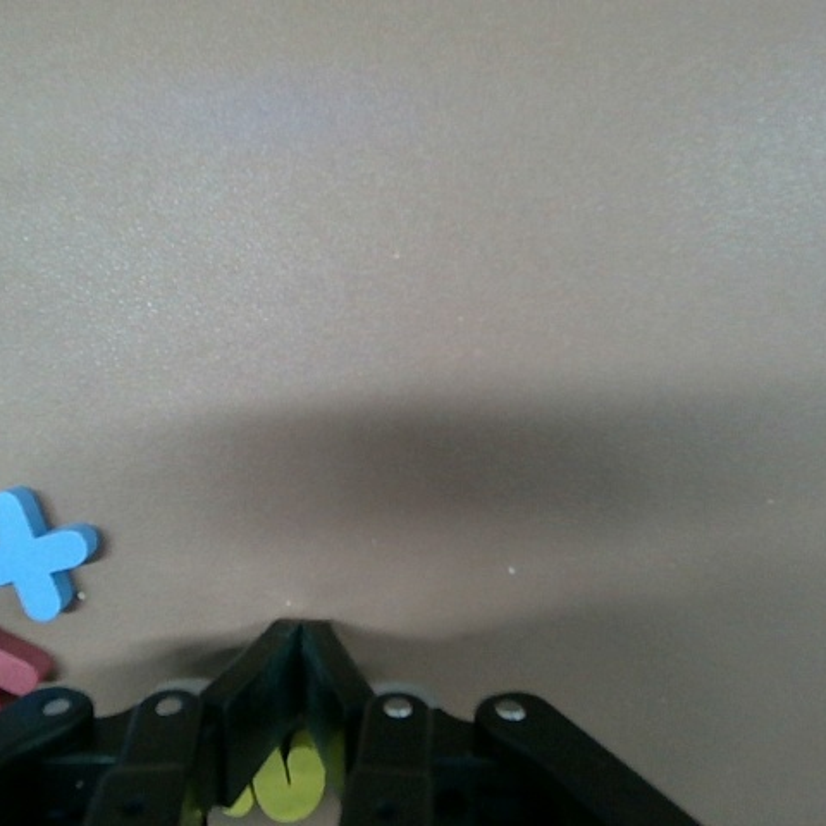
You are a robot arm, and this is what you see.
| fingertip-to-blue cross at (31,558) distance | 0.068 metres |
